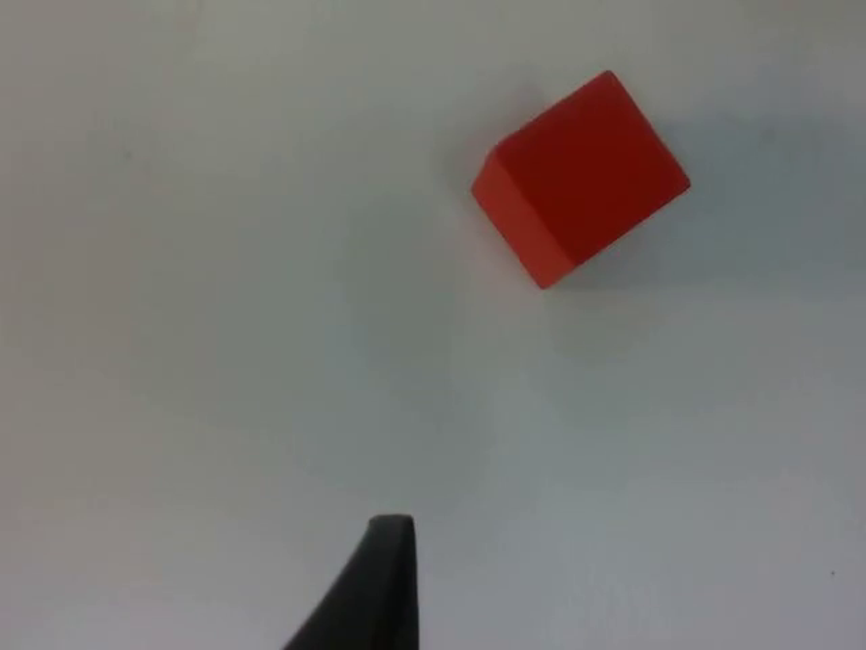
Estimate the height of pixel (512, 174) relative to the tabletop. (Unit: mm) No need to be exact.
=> Measured up from the tabletop, pixel (512, 174) is at 47 mm.
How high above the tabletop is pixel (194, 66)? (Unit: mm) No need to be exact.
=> Relative to the tabletop, the height of pixel (194, 66) is 0 mm.
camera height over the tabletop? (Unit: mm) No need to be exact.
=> The lens's height over the tabletop is 308 mm.
